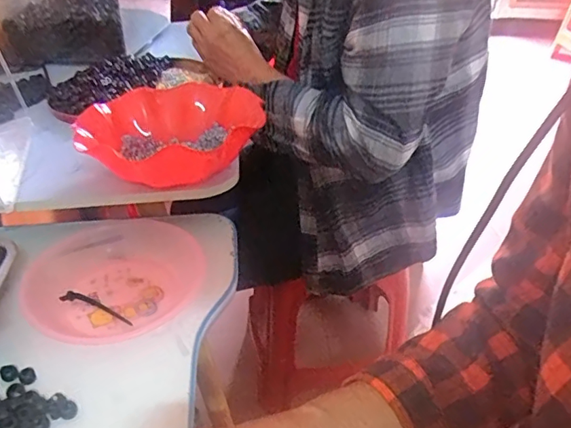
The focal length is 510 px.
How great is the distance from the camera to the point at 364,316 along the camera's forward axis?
1.402m

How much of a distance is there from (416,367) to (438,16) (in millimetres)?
445

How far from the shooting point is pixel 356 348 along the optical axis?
136.6 centimetres

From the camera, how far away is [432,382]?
0.366m

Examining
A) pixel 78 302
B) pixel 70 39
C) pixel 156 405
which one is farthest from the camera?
pixel 70 39

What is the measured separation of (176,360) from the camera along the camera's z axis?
480 millimetres

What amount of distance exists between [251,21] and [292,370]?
0.707 m

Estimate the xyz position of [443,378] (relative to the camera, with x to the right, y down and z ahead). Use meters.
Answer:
(0.111, 0.117, 0.368)

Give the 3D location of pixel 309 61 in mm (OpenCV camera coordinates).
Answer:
(32, -214, 750)

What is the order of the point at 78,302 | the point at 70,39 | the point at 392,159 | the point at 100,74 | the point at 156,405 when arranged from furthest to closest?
the point at 70,39 → the point at 100,74 → the point at 392,159 → the point at 78,302 → the point at 156,405

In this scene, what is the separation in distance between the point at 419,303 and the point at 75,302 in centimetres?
88.6

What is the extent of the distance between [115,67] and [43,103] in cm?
14.7

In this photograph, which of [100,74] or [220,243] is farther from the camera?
[100,74]

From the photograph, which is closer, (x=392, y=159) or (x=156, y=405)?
(x=156, y=405)

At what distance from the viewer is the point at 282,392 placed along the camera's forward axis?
3.523 ft

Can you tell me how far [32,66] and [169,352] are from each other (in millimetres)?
852

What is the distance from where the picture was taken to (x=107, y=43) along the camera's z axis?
99.0 cm

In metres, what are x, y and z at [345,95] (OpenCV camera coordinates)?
(0.076, -0.153, 0.695)

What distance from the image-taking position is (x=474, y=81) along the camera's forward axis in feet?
2.615

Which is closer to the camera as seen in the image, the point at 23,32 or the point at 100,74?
the point at 100,74

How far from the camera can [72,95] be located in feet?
2.748

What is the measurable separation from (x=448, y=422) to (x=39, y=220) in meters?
0.555

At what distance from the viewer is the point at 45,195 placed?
0.591 meters
